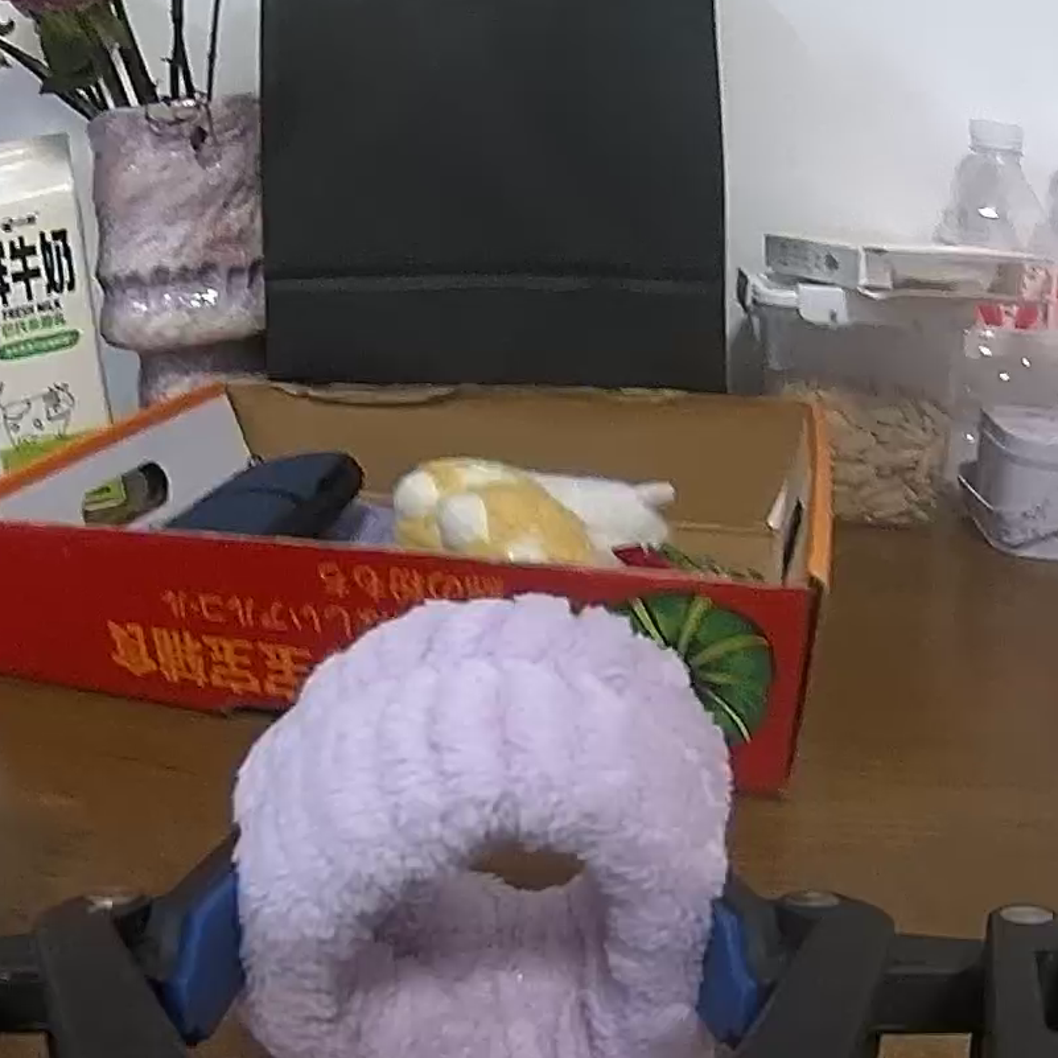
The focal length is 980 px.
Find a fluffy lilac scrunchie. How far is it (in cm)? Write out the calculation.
Location: (420, 988)
Edge pixels: (237, 858), (724, 858)
Size in pixels = 724 - 237 = 487 px
True size ~ 5.6 cm
Depth = focal length * true size / size in pixels = 980 * 5.6 / 487 = 11.3 cm
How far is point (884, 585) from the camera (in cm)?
41.9
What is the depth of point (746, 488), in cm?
46.5
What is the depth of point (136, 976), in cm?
8.0
